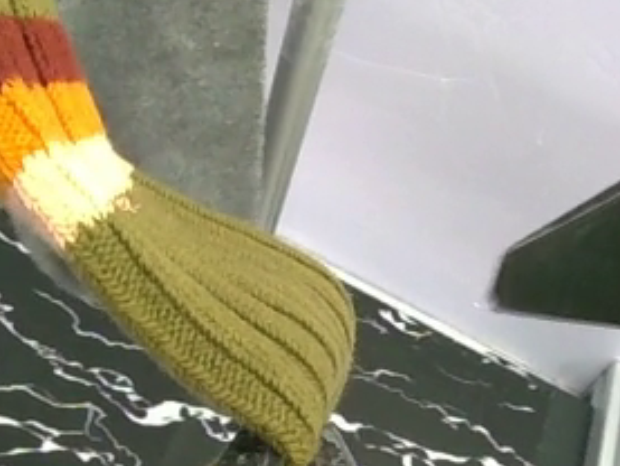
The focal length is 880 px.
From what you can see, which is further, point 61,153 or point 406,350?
point 406,350

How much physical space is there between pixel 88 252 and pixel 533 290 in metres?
0.101

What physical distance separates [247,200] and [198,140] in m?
0.025

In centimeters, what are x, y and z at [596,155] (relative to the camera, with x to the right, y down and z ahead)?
(19.1, -5.0, 58.8)

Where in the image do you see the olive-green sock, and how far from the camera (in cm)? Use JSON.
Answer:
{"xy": [200, 290], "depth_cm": 12.1}

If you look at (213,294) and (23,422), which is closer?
(213,294)

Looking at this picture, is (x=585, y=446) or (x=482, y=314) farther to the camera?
(x=482, y=314)

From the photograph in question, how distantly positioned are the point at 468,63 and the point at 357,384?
0.223 metres

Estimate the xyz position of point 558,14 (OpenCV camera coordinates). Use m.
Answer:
(0.151, -0.131, 0.546)

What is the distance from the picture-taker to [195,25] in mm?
246

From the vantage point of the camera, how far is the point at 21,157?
0.111m

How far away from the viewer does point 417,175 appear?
64.6 centimetres

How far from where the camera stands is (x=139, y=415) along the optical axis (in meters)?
0.511

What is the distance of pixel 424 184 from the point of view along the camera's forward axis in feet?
2.125

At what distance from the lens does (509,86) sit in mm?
583

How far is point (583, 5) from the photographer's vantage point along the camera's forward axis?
21.17 inches

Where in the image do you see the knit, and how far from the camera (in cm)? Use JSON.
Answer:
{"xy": [292, 455], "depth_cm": 11.3}

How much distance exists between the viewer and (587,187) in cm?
60.2

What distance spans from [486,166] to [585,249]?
0.452 metres
